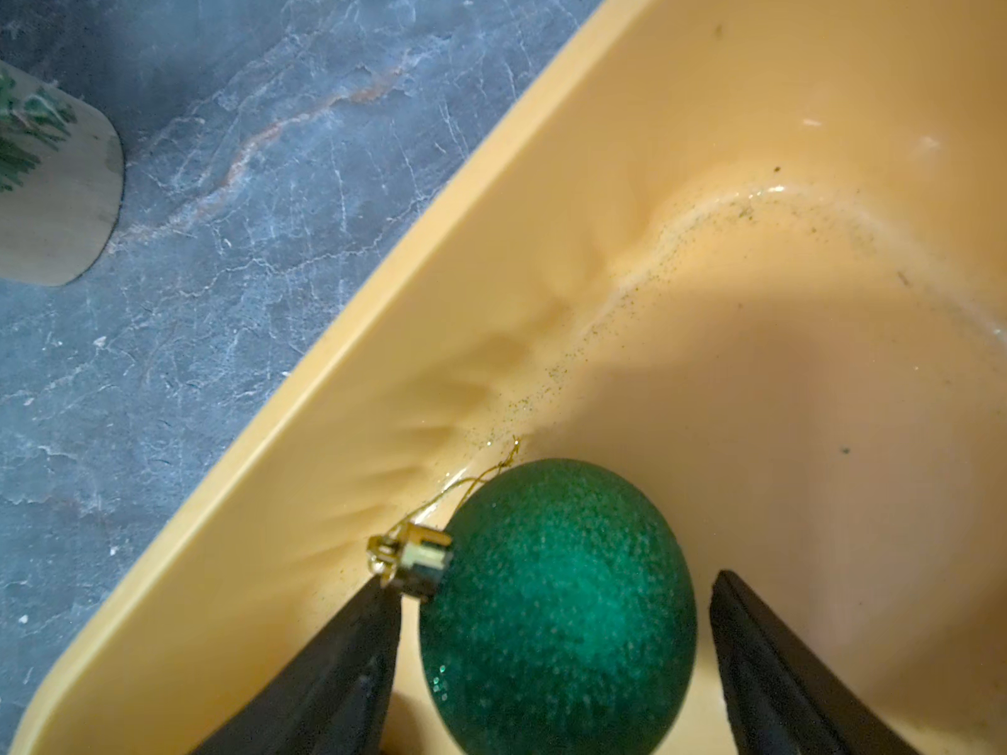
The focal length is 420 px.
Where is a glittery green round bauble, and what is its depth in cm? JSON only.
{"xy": [561, 615], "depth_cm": 7.2}
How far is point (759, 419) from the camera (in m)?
0.114
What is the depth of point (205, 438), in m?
0.162
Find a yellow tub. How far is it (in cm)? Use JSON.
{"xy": [787, 268], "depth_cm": 11.5}
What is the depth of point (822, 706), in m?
0.060
